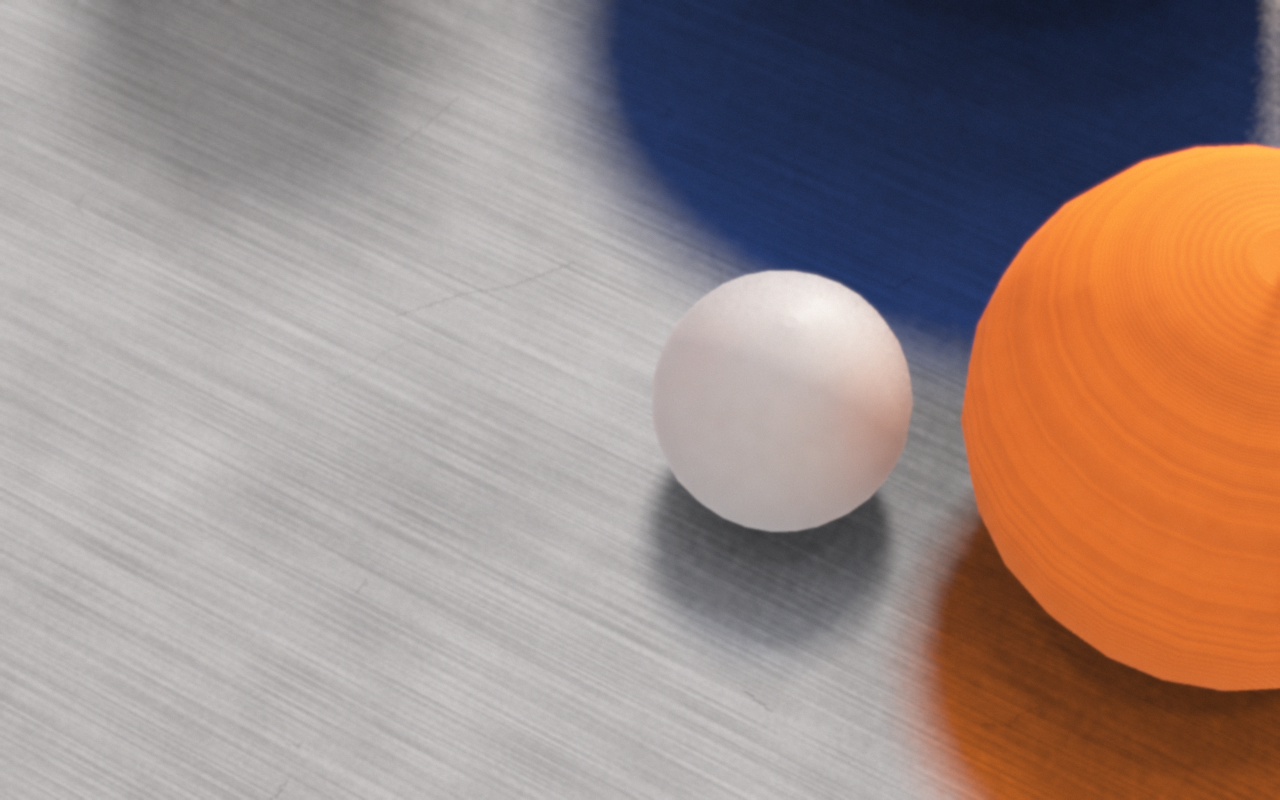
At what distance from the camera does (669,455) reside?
38.9cm

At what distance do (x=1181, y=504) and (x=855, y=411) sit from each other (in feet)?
0.18

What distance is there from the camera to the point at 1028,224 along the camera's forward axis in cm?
44.2

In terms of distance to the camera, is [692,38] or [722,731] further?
[692,38]

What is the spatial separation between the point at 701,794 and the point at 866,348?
0.07 metres

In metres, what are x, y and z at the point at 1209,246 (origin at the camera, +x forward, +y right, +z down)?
(0.347, 0.077, -0.021)

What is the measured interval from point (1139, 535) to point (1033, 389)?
2.5cm

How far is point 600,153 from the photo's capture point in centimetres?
44.9

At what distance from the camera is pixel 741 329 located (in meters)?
0.38

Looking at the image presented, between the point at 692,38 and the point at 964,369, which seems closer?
the point at 964,369

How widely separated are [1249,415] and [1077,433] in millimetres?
23

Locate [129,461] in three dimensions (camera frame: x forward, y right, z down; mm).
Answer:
(410, -81, 10)

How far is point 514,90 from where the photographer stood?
45.7 centimetres

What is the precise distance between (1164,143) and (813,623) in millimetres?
118

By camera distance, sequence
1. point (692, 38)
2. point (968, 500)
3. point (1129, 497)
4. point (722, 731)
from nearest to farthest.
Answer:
point (1129, 497), point (722, 731), point (968, 500), point (692, 38)

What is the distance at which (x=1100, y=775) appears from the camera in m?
0.38

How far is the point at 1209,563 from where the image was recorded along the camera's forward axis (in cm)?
34.1

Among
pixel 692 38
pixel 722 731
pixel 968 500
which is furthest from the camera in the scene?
pixel 692 38

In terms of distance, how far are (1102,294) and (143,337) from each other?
16.3 centimetres

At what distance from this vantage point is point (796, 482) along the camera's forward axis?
379mm

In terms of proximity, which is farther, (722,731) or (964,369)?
(964,369)

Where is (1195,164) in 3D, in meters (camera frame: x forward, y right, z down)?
(0.362, 0.078, -0.033)

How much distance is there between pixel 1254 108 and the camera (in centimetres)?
45.8
